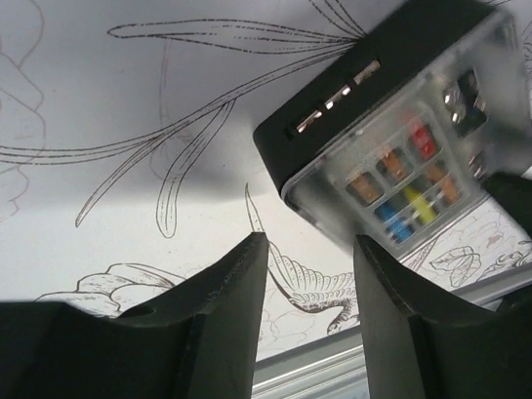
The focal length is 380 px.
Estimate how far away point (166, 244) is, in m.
0.161
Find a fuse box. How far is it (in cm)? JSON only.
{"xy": [381, 151], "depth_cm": 12.4}
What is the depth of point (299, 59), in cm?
13.0
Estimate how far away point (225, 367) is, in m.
0.085
